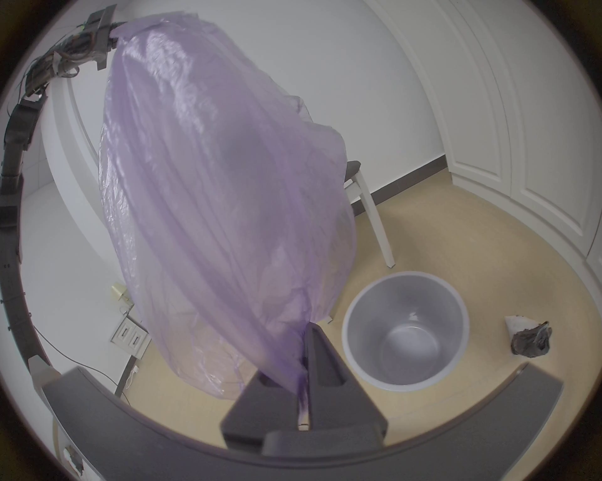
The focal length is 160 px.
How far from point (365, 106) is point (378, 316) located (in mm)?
990

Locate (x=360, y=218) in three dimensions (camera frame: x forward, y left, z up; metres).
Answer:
(0.982, -0.384, 0.141)

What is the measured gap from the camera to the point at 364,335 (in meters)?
0.344

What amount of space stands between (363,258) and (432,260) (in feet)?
0.984

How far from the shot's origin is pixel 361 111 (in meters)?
0.700

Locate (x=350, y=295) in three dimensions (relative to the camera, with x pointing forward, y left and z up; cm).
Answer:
(62.0, -20.4, -22.0)

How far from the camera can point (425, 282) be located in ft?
0.885

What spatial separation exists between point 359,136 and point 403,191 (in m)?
0.456

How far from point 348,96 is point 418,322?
3.439 feet

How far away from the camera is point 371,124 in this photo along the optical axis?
0.736 metres

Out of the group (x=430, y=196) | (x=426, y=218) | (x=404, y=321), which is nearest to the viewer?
(x=404, y=321)

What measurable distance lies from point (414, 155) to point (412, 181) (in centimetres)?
16.8

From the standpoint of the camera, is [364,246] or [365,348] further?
[364,246]

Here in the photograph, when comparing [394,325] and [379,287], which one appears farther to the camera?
[394,325]

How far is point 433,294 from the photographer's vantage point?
0.265 metres

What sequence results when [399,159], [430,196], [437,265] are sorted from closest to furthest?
[437,265] → [430,196] → [399,159]

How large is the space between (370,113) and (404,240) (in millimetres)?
702

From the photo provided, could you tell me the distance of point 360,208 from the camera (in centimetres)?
100.1

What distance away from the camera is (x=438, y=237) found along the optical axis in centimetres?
54.6

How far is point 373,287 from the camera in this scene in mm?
328

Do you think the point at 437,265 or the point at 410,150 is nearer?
the point at 437,265

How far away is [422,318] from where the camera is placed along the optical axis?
338 millimetres

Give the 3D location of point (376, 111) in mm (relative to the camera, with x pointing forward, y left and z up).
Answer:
(692, -424, 716)
